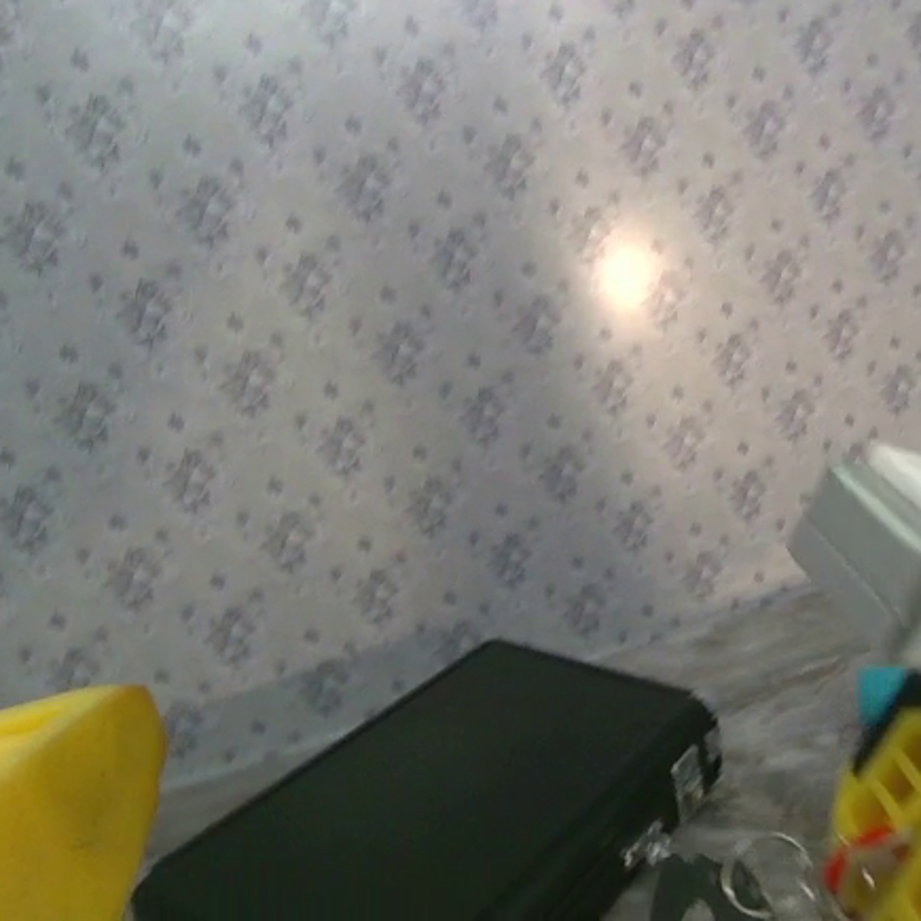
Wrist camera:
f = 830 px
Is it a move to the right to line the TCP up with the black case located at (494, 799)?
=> nope
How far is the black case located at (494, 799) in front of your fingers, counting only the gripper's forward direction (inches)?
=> 10.2 inches
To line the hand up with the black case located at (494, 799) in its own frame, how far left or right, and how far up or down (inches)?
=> left by 1.6 inches, then down by 12.8 inches
